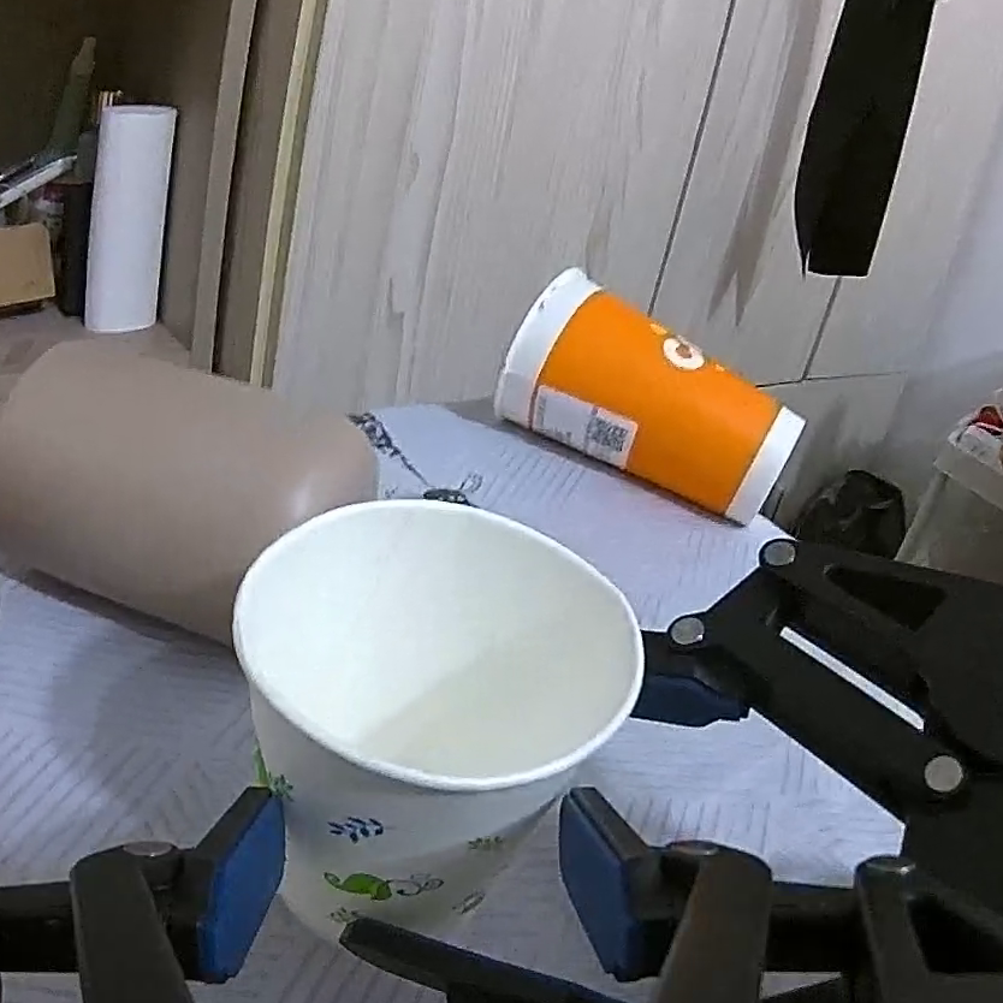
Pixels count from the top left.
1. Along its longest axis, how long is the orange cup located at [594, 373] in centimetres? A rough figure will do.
My estimate is 14 centimeters.
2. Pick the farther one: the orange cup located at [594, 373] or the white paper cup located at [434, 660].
The orange cup.
